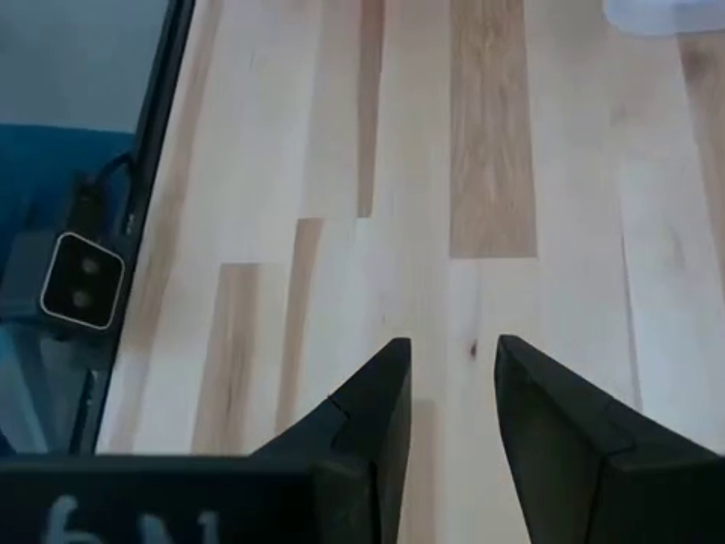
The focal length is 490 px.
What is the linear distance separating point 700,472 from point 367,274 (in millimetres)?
238

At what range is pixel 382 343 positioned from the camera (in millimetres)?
261

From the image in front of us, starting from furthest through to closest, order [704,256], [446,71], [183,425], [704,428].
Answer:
[446,71], [183,425], [704,256], [704,428]

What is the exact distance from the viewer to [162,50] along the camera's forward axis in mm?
373

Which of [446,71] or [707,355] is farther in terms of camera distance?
[446,71]

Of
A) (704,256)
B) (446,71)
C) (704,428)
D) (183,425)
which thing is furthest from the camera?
(446,71)

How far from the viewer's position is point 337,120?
0.315m

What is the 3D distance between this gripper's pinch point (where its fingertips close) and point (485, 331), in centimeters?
14.9

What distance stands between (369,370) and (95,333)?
0.240 m

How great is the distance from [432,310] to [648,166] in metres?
0.143

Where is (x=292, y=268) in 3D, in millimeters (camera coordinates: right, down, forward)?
(-40, -2, 288)

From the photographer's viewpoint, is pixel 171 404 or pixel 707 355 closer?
pixel 707 355

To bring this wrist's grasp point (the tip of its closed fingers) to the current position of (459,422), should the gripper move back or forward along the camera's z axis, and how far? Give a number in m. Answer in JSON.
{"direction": "forward", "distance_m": 0.131}

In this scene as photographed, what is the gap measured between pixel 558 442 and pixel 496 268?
198 millimetres

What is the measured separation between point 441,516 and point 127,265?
0.228 metres

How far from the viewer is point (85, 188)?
296 millimetres

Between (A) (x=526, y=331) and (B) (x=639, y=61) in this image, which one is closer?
(A) (x=526, y=331)

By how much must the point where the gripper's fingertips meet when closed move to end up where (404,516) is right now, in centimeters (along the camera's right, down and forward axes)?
(0.0, 9.7, 12.3)

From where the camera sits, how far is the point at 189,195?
12.69 inches

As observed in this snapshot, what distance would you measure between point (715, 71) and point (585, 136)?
0.085m

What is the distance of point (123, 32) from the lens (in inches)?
16.11

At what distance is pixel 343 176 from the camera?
30.0cm

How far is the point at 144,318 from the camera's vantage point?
0.301m

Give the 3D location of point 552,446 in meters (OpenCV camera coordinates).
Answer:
(0.028, 0.026, 0.070)

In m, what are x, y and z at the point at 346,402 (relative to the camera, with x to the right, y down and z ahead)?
(-0.002, 0.020, 0.074)

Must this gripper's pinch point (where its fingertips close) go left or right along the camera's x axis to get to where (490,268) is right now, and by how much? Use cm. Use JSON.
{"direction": "right", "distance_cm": 4.9}

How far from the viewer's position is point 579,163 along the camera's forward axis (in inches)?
10.51
